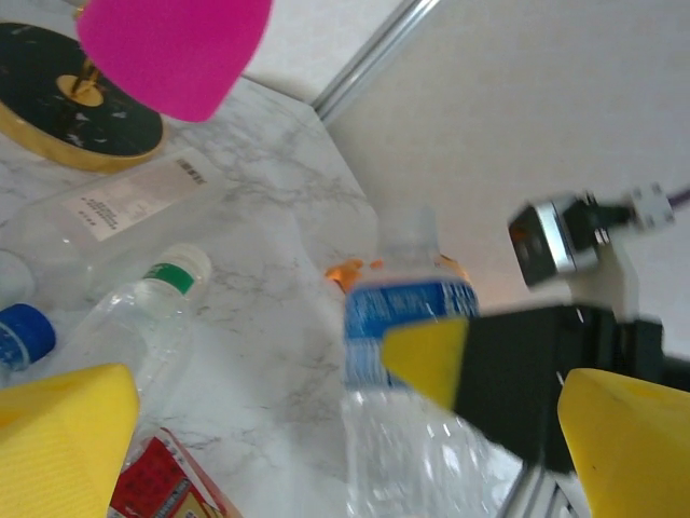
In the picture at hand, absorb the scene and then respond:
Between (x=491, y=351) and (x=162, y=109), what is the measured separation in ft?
0.669

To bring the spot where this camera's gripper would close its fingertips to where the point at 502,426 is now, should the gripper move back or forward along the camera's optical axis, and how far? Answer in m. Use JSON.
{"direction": "forward", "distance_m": 0.047}

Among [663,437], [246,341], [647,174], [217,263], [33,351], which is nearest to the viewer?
[663,437]

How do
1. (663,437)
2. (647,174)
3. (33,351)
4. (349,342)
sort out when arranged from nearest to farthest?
(663,437) → (349,342) → (33,351) → (647,174)

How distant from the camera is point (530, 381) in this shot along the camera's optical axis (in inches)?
5.67

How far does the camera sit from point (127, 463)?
0.201 meters

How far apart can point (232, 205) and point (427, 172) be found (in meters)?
0.392

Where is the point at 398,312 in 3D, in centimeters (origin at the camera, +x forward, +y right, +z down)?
(18.2, 2.4, 2.4)

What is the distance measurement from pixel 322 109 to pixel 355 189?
0.212 m

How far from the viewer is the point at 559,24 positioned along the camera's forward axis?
0.608 m

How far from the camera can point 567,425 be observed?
0.093 metres

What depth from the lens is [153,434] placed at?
8.68 inches

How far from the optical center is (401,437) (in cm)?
19.4

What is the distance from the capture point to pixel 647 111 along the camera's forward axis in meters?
0.550

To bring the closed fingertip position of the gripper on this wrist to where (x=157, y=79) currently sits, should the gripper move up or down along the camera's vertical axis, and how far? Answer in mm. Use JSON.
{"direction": "up", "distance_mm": 121}

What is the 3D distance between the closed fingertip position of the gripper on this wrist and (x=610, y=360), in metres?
0.107

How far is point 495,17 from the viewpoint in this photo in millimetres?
661

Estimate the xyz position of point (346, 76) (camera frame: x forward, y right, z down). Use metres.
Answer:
(0.796, 0.006, -0.342)

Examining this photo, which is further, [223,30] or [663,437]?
[223,30]

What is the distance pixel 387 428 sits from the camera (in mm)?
196

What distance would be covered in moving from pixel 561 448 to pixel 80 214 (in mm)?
277

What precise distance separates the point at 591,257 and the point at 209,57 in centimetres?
21.2

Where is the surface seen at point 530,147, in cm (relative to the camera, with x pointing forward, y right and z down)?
(63.6, 28.4, -16.6)

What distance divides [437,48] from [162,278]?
63.8 centimetres

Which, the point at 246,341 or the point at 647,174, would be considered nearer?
the point at 246,341

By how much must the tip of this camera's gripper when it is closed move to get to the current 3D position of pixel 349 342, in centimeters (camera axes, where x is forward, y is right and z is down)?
(9.8, 0.2, 0.9)
